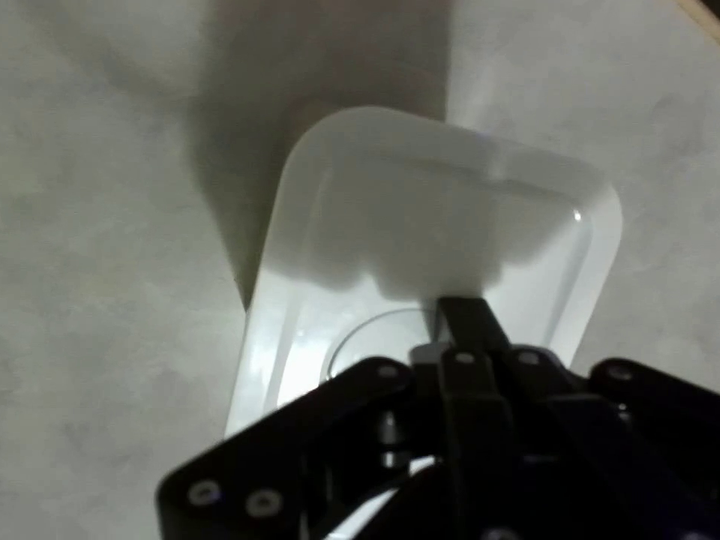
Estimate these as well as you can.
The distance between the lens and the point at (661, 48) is 31 centimeters.
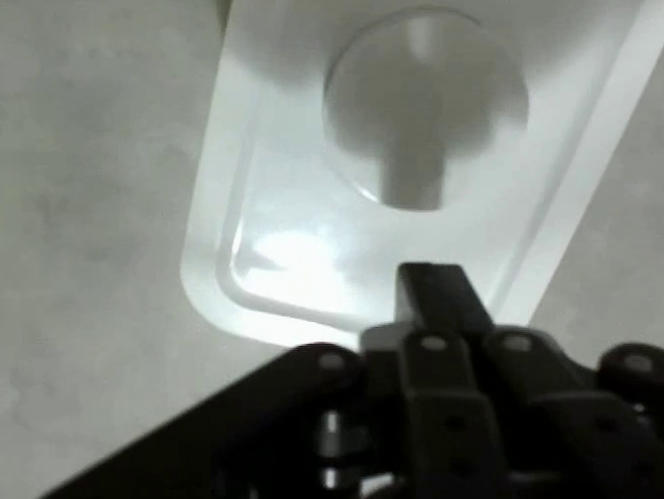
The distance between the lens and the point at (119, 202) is 37 centimeters.
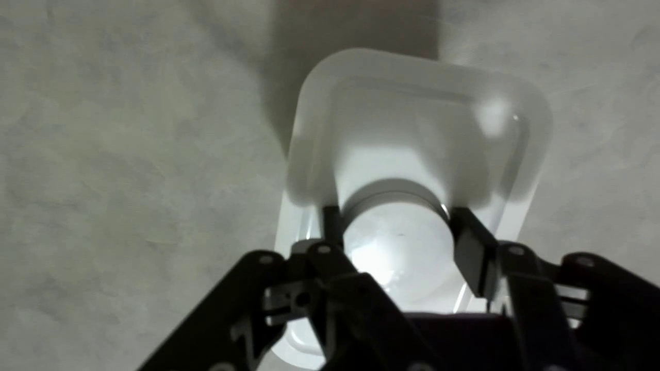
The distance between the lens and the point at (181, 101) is 32 centimeters.
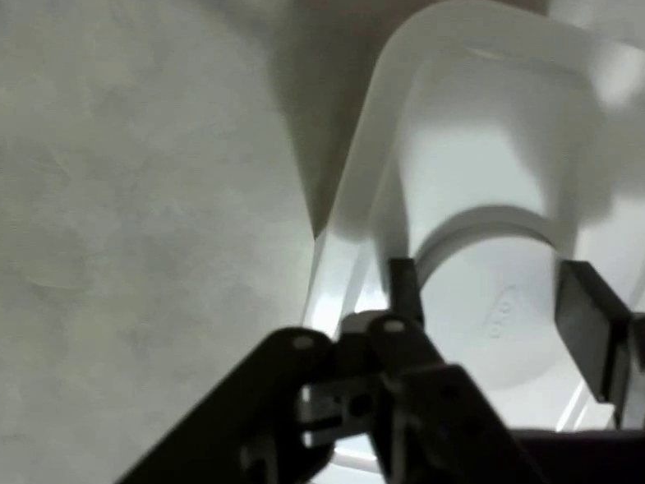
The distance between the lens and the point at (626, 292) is 18 centimeters.
